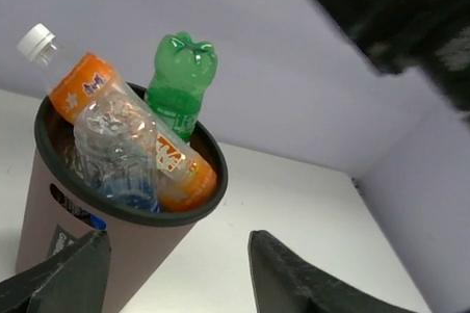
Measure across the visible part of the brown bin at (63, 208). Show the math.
Real size: about 15.9 cm
Edge pixels: (27, 201), (191, 228)
Size in pixels = sqrt((191 - 27)^2 + (228 - 201)^2) = 166 px
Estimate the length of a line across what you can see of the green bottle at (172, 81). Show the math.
Real size: about 5.2 cm
Edge pixels: (154, 74), (203, 94)
Size in pixels = sqrt((203 - 154)^2 + (94 - 74)^2) = 53 px
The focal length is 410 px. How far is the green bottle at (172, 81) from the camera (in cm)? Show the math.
Distance from the camera = focal length * real size / size in pixels = 410 * 5.2 / 53 = 40.2 cm
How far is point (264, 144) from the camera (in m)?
0.96
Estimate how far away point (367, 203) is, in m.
1.11
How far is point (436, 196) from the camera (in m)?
0.94
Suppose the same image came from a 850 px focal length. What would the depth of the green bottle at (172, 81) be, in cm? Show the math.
Distance from the camera = focal length * real size / size in pixels = 850 * 5.2 / 53 = 83.4 cm
